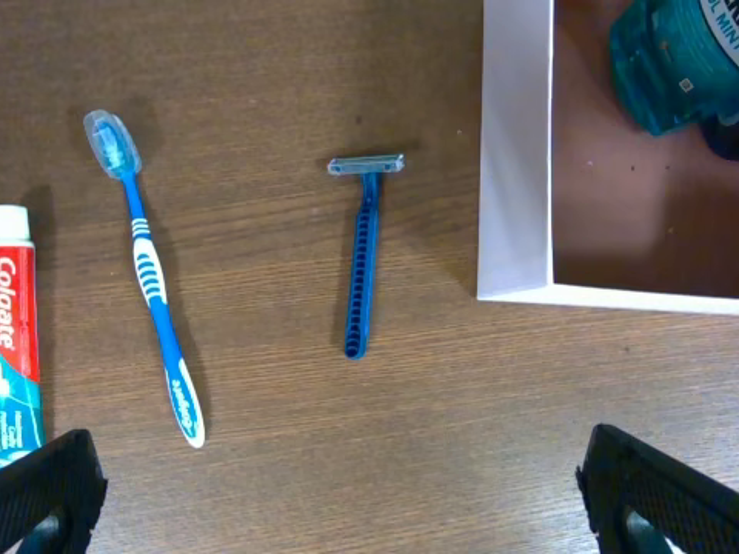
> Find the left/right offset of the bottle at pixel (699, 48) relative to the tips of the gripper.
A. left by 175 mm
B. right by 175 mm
B
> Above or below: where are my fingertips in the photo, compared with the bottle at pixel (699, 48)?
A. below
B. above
A
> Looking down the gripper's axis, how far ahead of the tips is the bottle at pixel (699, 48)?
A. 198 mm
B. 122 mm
A
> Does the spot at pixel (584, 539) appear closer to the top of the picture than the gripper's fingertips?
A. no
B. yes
A
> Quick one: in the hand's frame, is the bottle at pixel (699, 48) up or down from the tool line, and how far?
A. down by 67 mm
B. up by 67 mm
B
